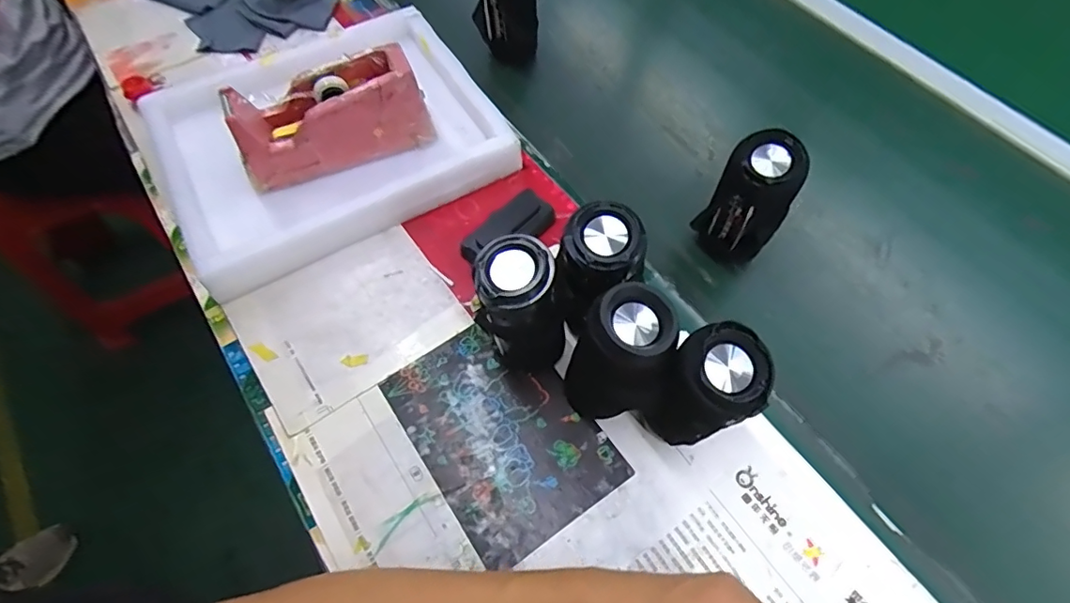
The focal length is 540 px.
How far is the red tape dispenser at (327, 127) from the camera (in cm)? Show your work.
Edge pixels: (235, 142), (421, 92)
Actual span ≈ 20.7 cm
Span in the image = sqrt((421 - 235)^2 + (142 - 92)^2) = 193 px
Depth = focal length * actual span / span in the image = 540 * 20.7 / 193 = 57.9 cm
